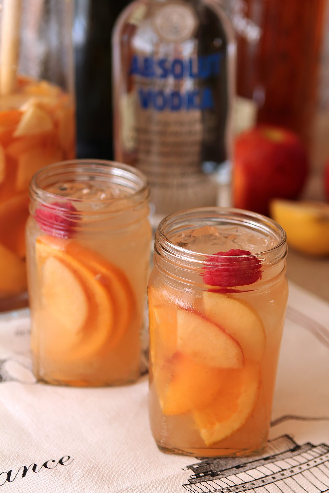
How far is the surface at (222,335) from me, looking through this camera in millimeters? No need to be exact. Just the number.
431
Please compute the straight-line distance between the whole red apple at (267,167) and the raspberry at (232,269). Measure in millimeters. No need to be exact. Just the number.
309
Please tell me the depth of the surface at (95,167) as seen from the camera. Measure in millimeters. No need to be exact. Just the number.
533
Of the whole red apple at (267,167) and the raspberry at (232,269), which lies nearer to the camera?
raspberry
What's the distance from my viewpoint to the amber sangria drink at (215,330) in millimeters? No need to be exact. Just the number.
430
